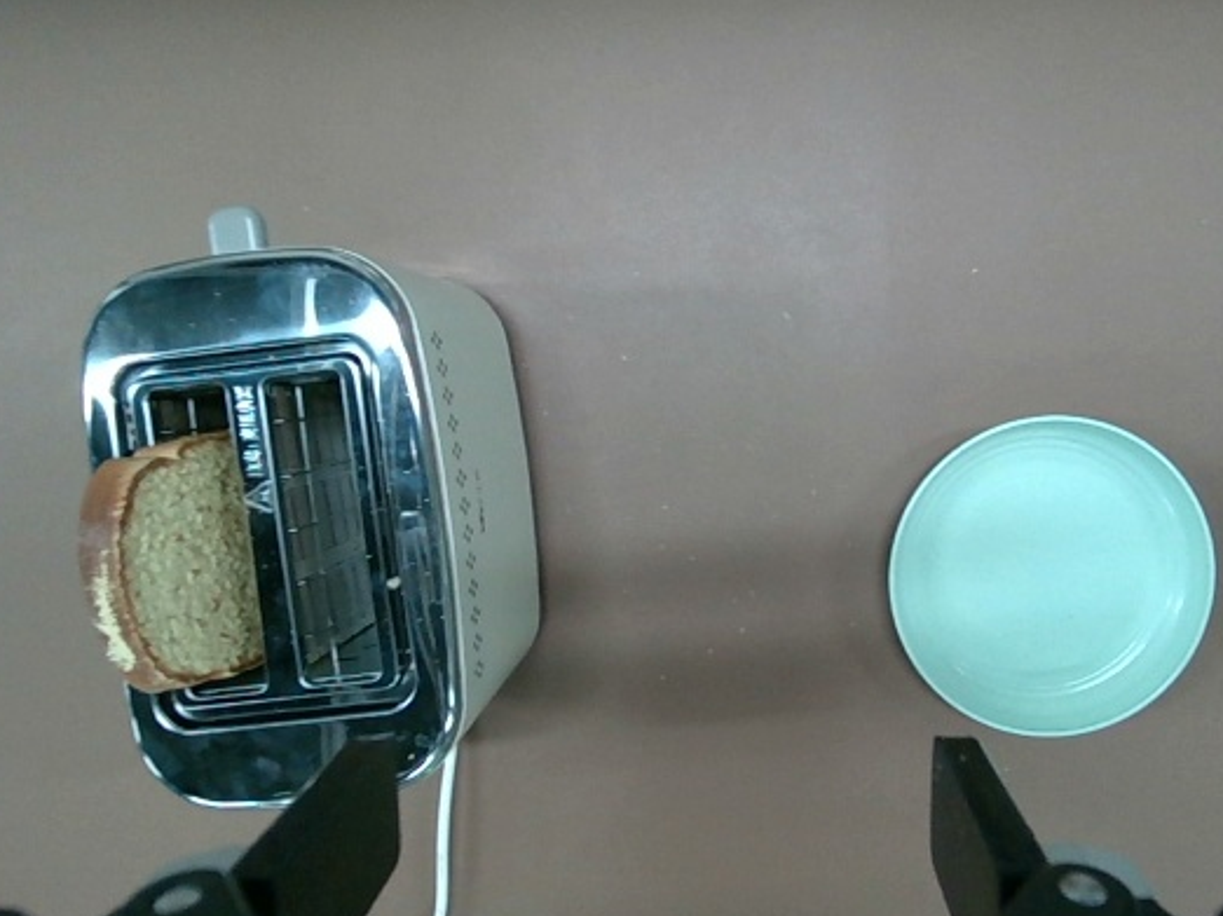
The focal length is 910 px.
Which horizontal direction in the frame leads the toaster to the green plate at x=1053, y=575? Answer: right
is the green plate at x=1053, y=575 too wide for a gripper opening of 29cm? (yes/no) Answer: no
